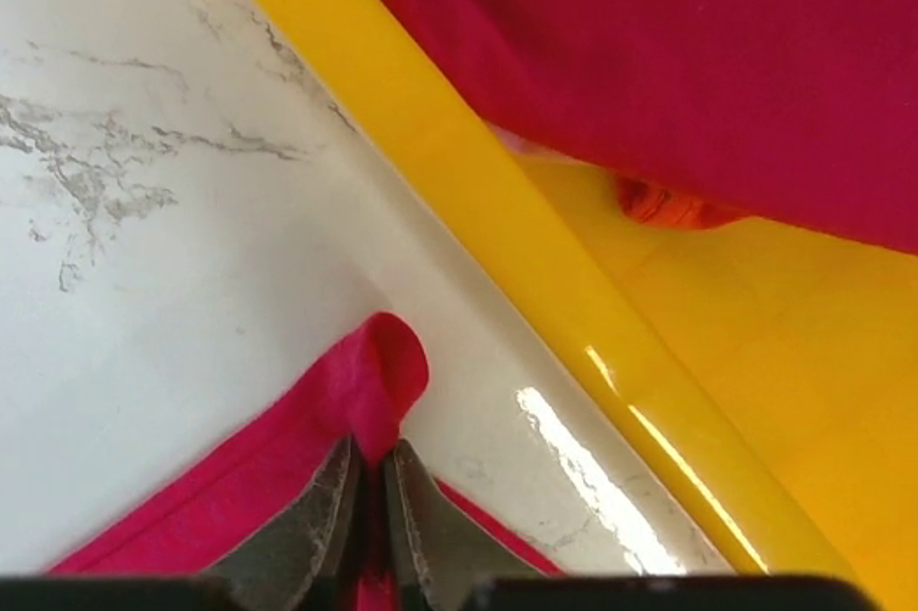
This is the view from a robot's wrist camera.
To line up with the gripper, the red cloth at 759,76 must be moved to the left in this image.
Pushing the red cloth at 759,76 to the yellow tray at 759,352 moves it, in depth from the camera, farther
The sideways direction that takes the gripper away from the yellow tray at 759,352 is left.
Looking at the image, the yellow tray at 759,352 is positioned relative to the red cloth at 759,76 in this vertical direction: down.
